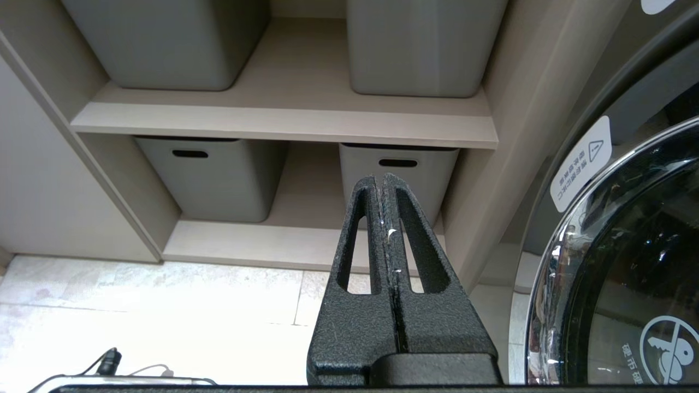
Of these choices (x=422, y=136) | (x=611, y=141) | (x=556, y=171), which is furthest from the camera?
(x=422, y=136)

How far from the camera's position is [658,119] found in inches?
10.40

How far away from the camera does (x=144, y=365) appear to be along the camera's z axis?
0.748 meters

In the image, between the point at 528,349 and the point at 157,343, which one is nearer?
the point at 528,349

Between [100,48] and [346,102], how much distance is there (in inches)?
16.73

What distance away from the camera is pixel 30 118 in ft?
1.856

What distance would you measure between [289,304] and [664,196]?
736mm

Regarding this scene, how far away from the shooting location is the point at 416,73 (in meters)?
0.604

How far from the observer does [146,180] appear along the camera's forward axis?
799 millimetres

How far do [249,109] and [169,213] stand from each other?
43.7 cm

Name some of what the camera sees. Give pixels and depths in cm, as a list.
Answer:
- round washing-machine door (617,273): 31.9 cm

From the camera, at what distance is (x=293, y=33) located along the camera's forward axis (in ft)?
2.673

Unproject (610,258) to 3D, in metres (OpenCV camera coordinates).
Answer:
(0.241, 0.056, 0.324)

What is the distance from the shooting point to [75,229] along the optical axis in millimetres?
804

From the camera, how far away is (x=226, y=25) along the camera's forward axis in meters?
0.604

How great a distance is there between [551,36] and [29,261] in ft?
4.025

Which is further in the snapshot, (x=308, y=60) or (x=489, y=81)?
(x=308, y=60)

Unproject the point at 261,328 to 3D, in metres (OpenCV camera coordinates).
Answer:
(-0.201, 0.296, 0.803)
